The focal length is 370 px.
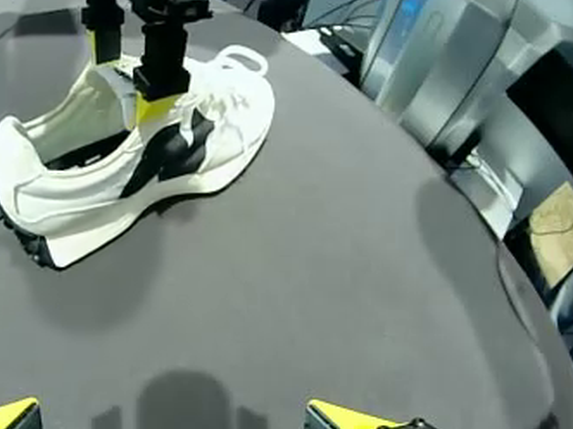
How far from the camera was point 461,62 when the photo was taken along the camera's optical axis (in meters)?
0.651

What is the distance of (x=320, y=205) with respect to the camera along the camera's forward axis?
14.72 inches

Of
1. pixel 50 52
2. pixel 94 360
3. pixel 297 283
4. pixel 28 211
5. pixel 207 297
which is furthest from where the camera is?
pixel 50 52

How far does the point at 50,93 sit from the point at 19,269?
0.238 meters

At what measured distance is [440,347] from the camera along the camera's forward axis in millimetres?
332

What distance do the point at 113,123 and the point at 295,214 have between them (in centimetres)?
18.9

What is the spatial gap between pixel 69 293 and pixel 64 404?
3.50 inches

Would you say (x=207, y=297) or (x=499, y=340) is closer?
(x=207, y=297)

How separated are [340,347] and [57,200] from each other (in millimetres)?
251

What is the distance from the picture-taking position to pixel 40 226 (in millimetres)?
215

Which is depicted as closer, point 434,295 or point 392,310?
point 392,310

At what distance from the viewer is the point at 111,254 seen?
0.275 metres

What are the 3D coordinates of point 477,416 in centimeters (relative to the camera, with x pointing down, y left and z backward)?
(19.2, -21.7, -30.5)

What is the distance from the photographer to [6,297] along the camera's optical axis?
0.730 feet

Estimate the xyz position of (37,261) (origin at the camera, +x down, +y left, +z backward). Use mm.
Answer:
(32, 199, -244)

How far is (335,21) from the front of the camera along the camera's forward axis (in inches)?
46.88

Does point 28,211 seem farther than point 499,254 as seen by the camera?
No

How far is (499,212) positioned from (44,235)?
3.338 feet

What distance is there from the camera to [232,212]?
335 mm

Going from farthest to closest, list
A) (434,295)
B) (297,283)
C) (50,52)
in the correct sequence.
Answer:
(50,52)
(434,295)
(297,283)

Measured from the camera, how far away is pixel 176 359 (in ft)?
0.808

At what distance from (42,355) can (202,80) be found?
0.269 m

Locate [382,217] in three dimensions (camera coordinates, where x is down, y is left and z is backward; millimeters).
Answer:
(1, -106, -395)
